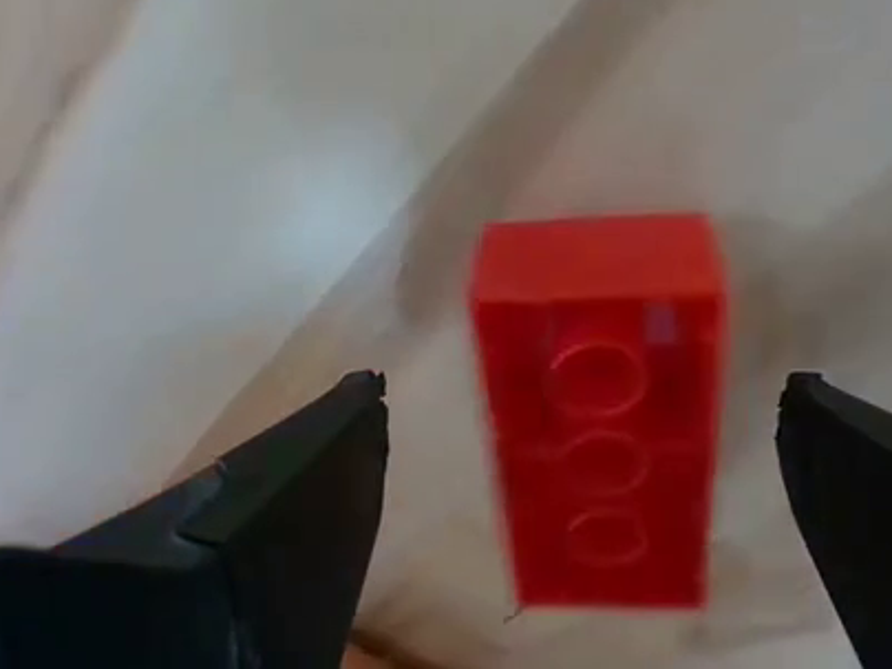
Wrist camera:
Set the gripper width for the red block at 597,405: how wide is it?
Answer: about 3.1 cm
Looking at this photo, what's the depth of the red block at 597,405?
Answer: about 9.6 cm
